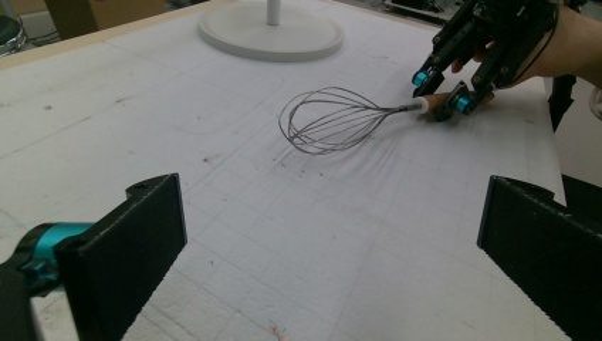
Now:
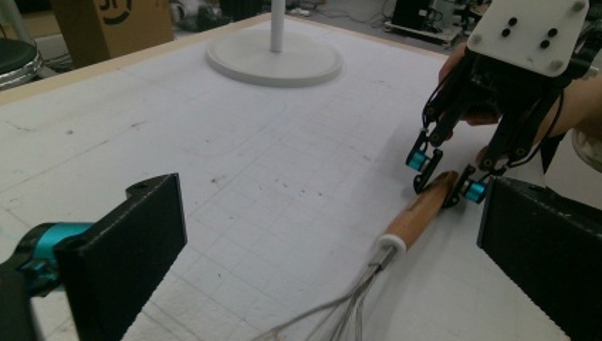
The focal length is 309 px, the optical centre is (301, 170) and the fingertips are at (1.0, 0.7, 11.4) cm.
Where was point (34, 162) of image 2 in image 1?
[8, 140]
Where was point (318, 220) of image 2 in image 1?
[320, 203]
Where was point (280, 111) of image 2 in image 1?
[277, 87]
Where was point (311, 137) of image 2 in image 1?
[311, 114]
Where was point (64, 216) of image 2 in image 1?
[40, 199]
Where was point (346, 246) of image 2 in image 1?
[350, 231]
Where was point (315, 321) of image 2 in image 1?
[317, 312]
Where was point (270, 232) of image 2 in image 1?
[267, 215]
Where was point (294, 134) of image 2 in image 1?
[293, 111]
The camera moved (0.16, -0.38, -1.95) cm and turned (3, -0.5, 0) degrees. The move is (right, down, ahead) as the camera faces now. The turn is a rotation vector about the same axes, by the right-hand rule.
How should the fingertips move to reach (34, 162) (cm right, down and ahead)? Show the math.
Same point in image 1: (8, 140)
Lens distortion: small
Corrected for the turn = (8, 140) rotated by (-3, 0.5, 0) degrees = (14, 156)
Shift in x = 14 - 34 = -20 px
Pixels from centre = 14 - 301 = -287 px
Depth = (focal length * move right - pixels from centre * move ahead) / shift = (309 * 0.16 - (-287) * (-1.95)) / (-20) = (49.44 - 559.65) / (-20) = -510.21 / (-20) = 25.5 cm
Right of the camera: about -22.2 cm
Down from the camera: about -0.7 cm
Offset = (right, down, depth) - fingertips = (-22.2, -0.7, 25.5) - (1.0, 0.7, 11.4) = (-23.2, -1.4, 14.1) cm
Between the fingers? no
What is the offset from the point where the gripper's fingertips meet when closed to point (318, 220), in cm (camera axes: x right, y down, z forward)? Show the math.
Same point in image 1: (320, 203)
Lens distortion: small
Corrected for the turn = (320, 203) rotated by (-3, 0.5, 0) degrees = (323, 219)
Shift in x = 323 - 318 = 5 px, too small to triangulate
Depth: about 23.7 cm
Right of the camera = (x - centre x) * depth / focal length = (318 - 301) * 23.7 / 309 = 1.3 cm
Down from the camera = (y - centre y) * depth / focal length = (220 - 170) * 23.7 / 309 = 3.8 cm
Offset = (right, down, depth) - fingertips = (1.3, 3.8, 23.7) - (1.0, 0.7, 11.4) = (0.3, 3.1, 12.3) cm
Between the fingers? no
